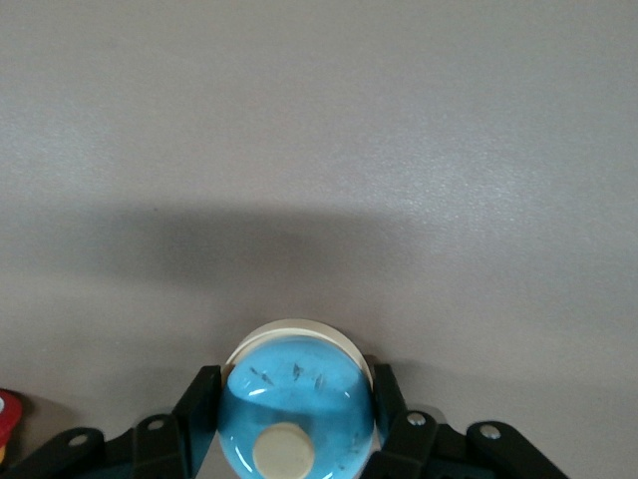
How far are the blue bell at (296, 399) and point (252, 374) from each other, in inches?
0.7 inches

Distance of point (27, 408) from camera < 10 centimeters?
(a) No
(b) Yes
(a) No

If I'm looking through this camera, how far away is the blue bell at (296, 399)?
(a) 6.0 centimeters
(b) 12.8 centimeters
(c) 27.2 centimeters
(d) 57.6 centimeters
(b) 12.8 centimeters

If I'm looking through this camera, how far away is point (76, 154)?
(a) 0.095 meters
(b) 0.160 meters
(b) 0.160 meters

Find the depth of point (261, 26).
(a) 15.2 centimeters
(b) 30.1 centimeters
(a) 15.2 centimeters

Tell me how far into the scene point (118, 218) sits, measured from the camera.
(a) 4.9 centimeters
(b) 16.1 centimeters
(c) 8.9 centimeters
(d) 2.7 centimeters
(b) 16.1 centimeters

